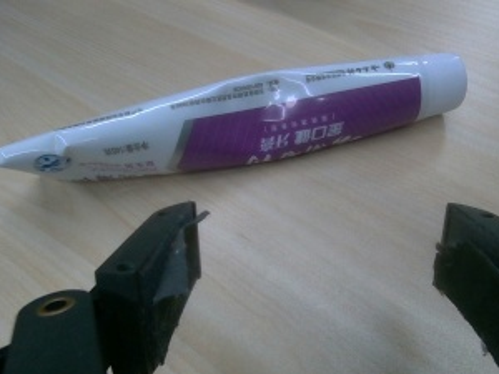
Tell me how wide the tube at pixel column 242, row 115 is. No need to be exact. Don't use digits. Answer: three centimetres
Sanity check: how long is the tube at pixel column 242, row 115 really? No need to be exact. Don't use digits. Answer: nineteen centimetres
